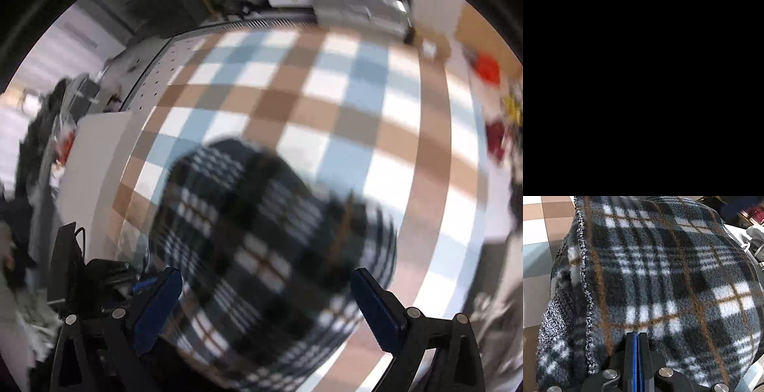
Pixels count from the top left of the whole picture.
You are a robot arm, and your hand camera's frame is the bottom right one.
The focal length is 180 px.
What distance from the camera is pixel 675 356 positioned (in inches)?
4.62

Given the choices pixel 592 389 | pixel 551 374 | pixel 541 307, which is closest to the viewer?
pixel 592 389

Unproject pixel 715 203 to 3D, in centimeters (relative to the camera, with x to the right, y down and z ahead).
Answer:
(62.5, -77.2, 129.7)

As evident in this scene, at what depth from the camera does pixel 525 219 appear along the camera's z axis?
255 mm

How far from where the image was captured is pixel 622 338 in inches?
4.21

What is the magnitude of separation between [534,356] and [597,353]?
0.354 ft

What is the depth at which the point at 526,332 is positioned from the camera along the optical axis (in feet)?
0.530

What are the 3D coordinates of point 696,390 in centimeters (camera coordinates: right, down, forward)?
(2.4, 4.2, 6.9)

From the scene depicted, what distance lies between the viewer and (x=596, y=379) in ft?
0.231

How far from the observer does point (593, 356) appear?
0.303ft

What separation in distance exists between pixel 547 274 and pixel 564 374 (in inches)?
6.59

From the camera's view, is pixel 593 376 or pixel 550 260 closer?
pixel 593 376

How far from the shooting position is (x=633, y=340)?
0.337 feet

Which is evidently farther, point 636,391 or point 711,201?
point 711,201

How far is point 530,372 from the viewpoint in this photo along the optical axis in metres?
0.140

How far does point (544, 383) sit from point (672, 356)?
0.279 feet

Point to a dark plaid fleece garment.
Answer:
(662, 271)

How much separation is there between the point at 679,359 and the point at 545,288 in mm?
178
